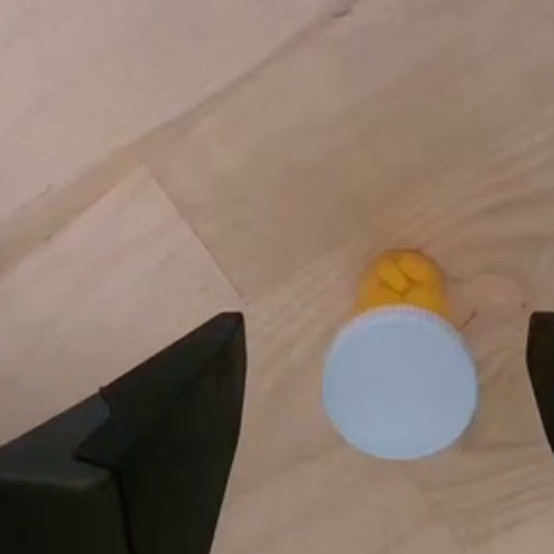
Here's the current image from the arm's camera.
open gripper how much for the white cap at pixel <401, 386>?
24 mm.
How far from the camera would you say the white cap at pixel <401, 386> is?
101 mm.
